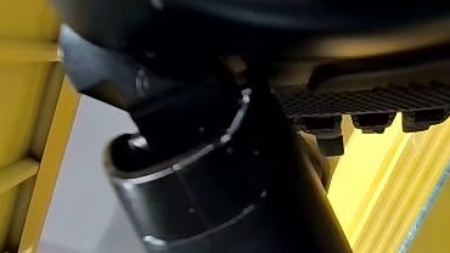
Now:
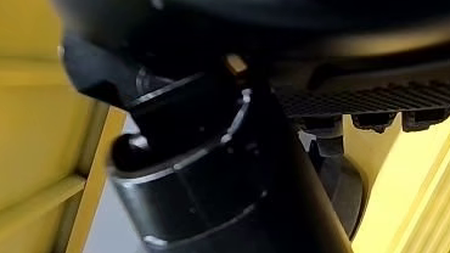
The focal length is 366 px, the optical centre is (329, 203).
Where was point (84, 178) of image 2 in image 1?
[37, 161]
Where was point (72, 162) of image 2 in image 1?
[23, 144]
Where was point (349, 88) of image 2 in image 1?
on the gripper
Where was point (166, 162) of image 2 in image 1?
on the gripper
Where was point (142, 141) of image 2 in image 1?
on the gripper
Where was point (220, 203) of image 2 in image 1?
on the gripper
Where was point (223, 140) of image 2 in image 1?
on the gripper
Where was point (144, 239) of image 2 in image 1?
on the gripper
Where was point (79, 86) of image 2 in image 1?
on the gripper
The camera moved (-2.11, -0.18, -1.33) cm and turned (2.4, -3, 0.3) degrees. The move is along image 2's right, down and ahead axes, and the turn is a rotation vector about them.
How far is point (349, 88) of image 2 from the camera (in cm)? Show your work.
Match in image 1: it moves with the camera, so can't triangulate
Depth ≈ 7.2 cm
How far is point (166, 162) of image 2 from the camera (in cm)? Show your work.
Match in image 1: it moves with the camera, so can't triangulate
Depth ≈ 6.0 cm
